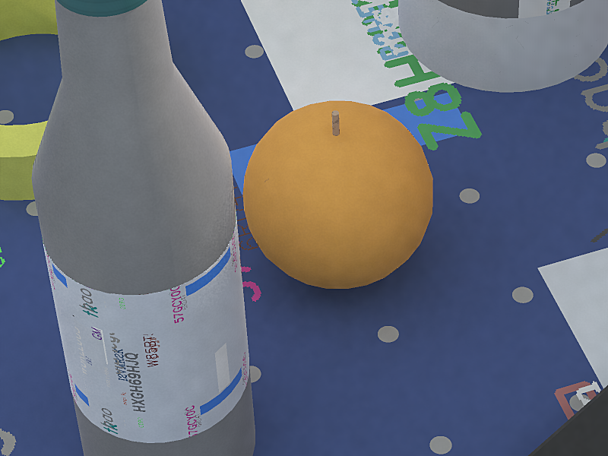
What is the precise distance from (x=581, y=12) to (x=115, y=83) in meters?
0.290

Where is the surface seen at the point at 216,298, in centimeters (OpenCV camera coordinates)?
(-2.7, 2.2, 66.6)

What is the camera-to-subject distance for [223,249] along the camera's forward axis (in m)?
0.656

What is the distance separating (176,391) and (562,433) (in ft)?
0.454

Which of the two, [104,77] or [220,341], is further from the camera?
[220,341]

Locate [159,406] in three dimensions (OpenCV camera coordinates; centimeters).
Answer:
(-4.6, 5.7, 68.9)

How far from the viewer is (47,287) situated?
0.801 m

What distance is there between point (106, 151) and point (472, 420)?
200 millimetres

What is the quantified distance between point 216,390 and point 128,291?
6.5 centimetres

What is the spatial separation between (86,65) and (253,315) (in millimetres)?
210

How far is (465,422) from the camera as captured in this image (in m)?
0.754

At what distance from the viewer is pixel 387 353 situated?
0.775 m

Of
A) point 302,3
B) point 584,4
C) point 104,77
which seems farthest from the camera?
point 302,3

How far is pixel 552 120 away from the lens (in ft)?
2.785

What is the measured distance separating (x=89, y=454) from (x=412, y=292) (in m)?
0.138

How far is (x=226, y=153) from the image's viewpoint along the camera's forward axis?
2.125ft

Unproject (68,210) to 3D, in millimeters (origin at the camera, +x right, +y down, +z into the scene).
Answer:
(-68, -5, 631)

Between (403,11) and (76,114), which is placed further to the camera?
(403,11)

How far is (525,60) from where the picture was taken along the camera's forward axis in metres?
0.847

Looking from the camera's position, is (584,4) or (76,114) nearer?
(76,114)

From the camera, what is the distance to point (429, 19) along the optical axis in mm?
850

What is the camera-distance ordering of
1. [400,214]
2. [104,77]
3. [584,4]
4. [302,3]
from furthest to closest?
[302,3], [584,4], [400,214], [104,77]

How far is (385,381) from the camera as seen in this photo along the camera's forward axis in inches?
30.19
